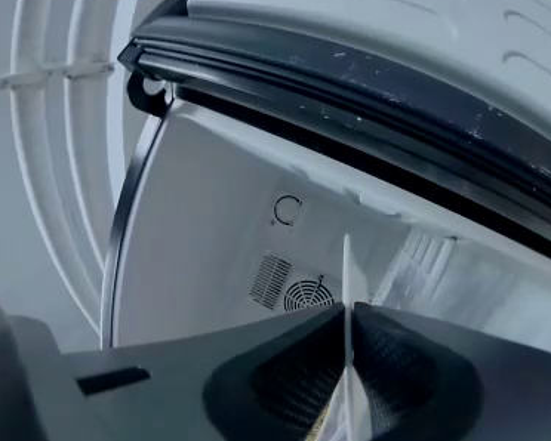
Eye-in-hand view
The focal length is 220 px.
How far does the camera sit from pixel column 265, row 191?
I'd say 34.8 cm.

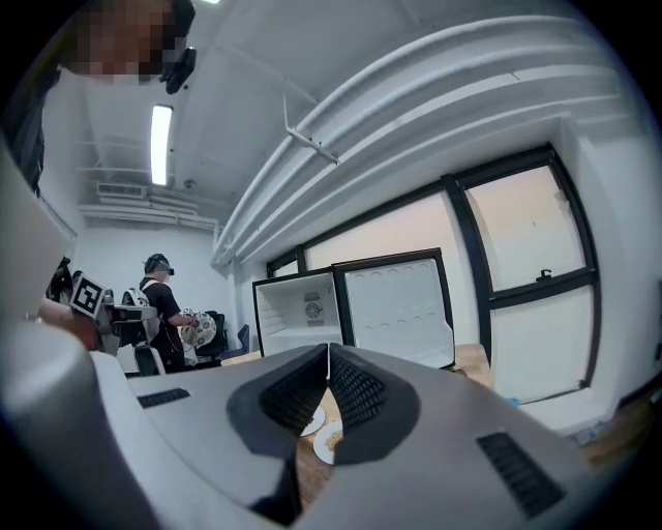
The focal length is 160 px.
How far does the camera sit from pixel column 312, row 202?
I'd say 141.8 cm.

